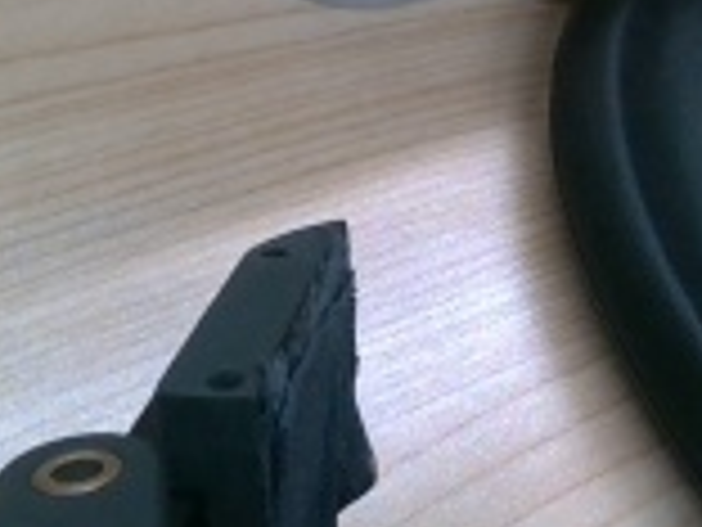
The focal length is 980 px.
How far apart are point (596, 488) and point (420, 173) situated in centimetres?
6.5

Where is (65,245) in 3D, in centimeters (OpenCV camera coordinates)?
(-4.5, -0.3, 16.4)

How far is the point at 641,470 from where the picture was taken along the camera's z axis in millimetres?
164

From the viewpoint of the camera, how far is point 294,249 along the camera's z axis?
0.099 meters

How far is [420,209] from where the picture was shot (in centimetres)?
17.9

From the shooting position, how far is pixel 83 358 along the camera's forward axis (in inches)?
6.16

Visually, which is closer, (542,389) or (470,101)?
(542,389)

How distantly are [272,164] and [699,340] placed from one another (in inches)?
3.14

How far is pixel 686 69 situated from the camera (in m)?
0.182

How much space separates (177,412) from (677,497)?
11.5 centimetres

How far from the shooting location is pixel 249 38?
0.188 metres

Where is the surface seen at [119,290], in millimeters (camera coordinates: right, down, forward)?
(-36, 4, 162)

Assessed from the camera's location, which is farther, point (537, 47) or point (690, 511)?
point (537, 47)

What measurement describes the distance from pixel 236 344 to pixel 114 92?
0.351 ft

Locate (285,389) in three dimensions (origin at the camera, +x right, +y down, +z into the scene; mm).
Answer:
(-5, 10, 79)

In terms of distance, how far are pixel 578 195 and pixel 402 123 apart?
37 mm

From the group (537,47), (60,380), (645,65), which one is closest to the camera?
(60,380)

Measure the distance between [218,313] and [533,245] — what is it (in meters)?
0.102

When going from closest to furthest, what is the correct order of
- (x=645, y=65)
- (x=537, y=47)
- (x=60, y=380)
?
(x=60, y=380), (x=645, y=65), (x=537, y=47)

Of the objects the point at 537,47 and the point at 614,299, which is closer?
the point at 614,299

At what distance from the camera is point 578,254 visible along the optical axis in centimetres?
18.0

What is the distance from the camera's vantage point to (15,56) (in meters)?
0.177

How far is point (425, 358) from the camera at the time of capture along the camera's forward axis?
6.53 inches
